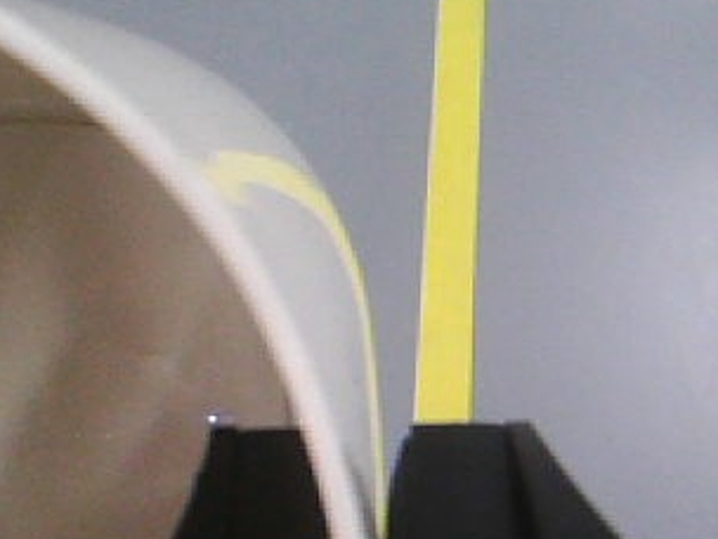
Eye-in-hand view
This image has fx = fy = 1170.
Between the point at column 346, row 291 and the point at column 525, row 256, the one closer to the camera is the point at column 346, row 291.
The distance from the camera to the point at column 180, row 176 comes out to 10.3 centimetres.
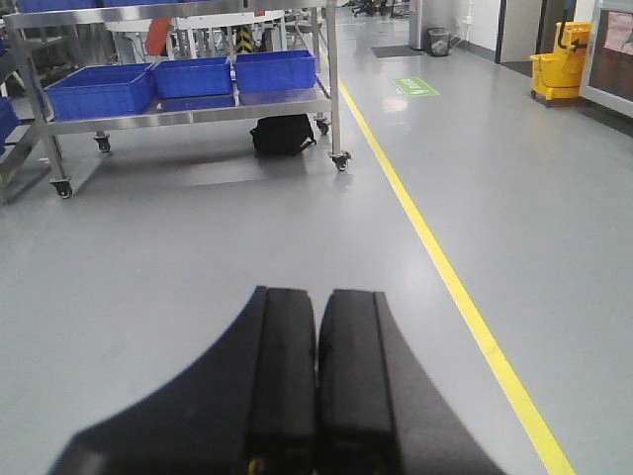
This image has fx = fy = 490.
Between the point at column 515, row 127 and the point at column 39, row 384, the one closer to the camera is the point at column 39, row 384.
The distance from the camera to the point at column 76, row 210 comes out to 236.5 centimetres.
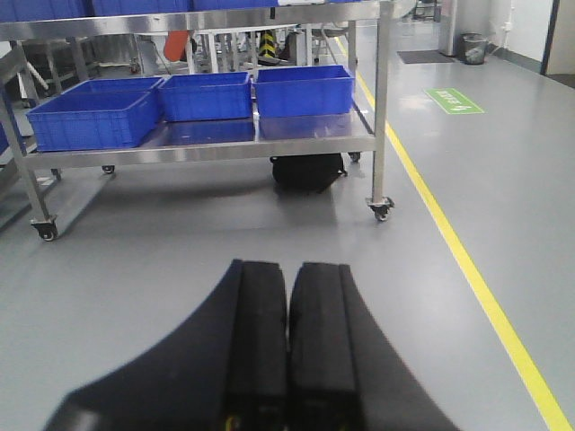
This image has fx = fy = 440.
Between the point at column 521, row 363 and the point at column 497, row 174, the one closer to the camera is the point at column 521, row 363.
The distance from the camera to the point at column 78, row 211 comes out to 215.4 centimetres.
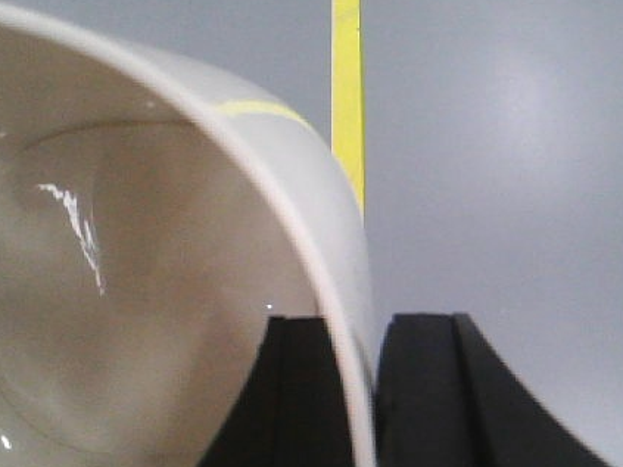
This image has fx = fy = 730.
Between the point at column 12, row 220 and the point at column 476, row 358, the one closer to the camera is the point at column 476, row 358.
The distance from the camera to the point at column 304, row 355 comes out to 10.0 centimetres.
